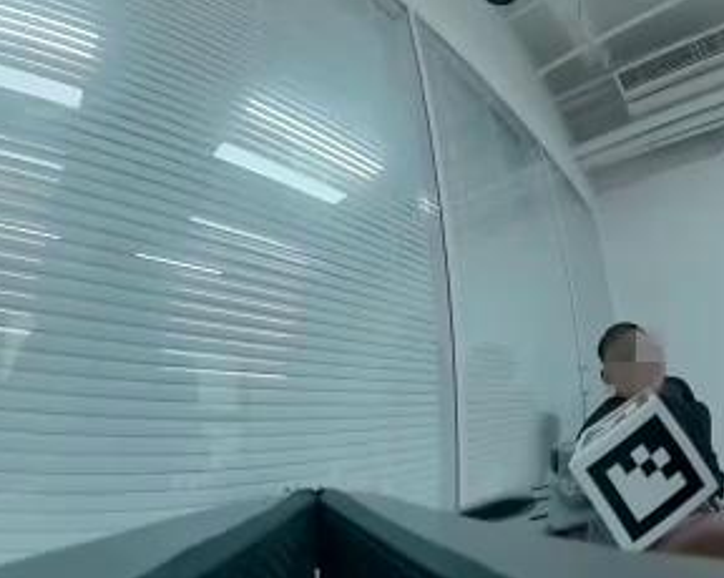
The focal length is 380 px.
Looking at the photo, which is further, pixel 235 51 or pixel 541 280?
pixel 541 280

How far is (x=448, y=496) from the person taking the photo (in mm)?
787

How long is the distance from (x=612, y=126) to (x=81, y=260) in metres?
3.591

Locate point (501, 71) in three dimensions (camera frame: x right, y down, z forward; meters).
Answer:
(0.777, -1.172, 1.885)

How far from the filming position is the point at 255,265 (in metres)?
0.564

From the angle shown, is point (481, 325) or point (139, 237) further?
point (481, 325)

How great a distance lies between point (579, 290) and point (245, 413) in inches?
74.47

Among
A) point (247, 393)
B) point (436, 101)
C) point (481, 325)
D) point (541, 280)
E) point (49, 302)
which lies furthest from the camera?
point (541, 280)

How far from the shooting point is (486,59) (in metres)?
1.742

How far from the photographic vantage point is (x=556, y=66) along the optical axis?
260.6 centimetres

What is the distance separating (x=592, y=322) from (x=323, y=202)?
1.865 metres

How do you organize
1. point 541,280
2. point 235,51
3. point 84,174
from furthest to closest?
point 541,280 > point 235,51 > point 84,174

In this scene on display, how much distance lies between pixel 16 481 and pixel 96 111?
481 mm

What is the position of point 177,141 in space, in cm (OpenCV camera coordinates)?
(-27.1, -22.4, 50.5)

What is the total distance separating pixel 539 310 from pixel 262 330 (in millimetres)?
1140

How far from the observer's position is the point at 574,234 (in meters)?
2.062

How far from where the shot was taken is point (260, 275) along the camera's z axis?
22.36 inches

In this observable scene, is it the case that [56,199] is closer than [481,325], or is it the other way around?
[56,199]

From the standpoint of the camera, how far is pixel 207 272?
504 millimetres

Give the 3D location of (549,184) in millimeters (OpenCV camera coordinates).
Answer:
(990, -546, 1904)

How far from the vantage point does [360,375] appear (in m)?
0.676

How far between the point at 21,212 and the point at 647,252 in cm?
332.0

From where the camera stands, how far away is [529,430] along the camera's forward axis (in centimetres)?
111.3
